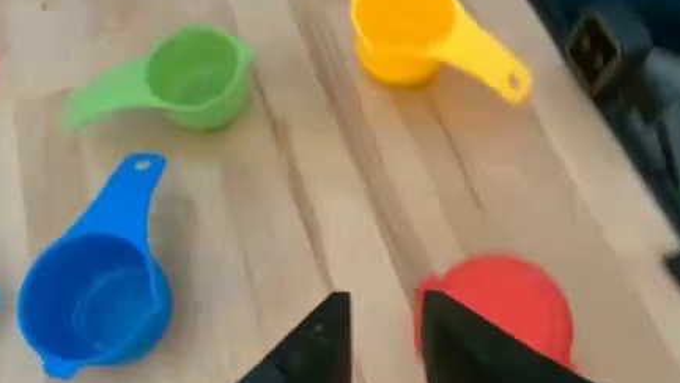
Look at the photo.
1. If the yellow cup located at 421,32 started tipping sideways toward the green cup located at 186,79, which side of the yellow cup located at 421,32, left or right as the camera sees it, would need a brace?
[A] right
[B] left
B
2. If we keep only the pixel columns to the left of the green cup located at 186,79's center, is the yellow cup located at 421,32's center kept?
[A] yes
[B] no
B
